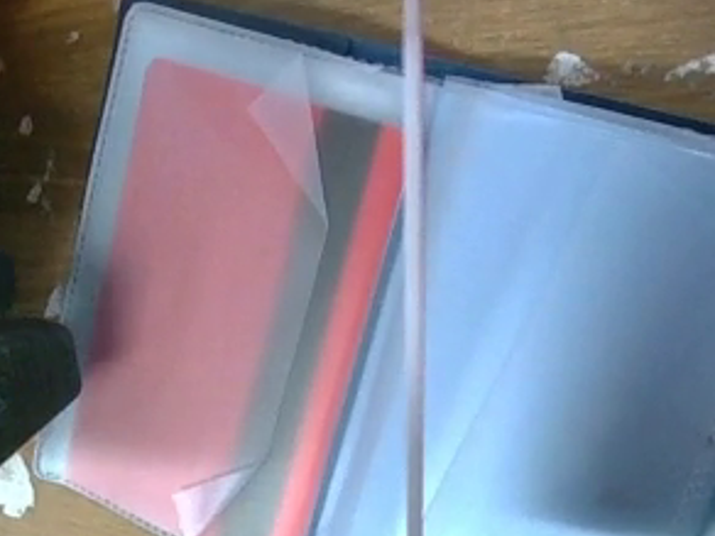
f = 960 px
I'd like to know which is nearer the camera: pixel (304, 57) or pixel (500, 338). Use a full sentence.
Depth-wise, of pixel (304, 57) and pixel (500, 338), the nearer is pixel (500, 338).
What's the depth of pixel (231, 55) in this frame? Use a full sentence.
The camera's distance to pixel (231, 55) comes out to 0.176 m.
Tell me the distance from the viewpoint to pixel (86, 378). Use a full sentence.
Pixel (86, 378) sits 0.198 m from the camera.
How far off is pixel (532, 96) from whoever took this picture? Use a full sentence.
The range from the camera to pixel (532, 96) is 0.144 m.
